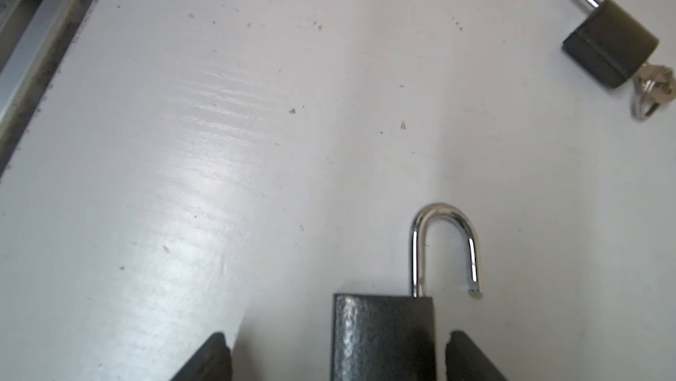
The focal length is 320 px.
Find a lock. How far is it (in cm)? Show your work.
Pixel: (611, 44)
Edge pixels: (572, 57), (630, 15)
Apparent span = sqrt((630 - 572)^2 + (57 - 15)^2) = 72 px
Real span ≈ 3.1 cm
Depth = focal length * real span / apparent span = 320 * 3.1 / 72 = 13.8 cm
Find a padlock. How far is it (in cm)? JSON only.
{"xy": [384, 363], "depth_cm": 9.3}
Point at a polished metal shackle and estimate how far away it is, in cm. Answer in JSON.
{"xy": [435, 211], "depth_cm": 11.9}
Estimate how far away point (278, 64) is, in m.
0.132
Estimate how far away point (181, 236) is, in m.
0.110
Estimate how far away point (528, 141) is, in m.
0.131
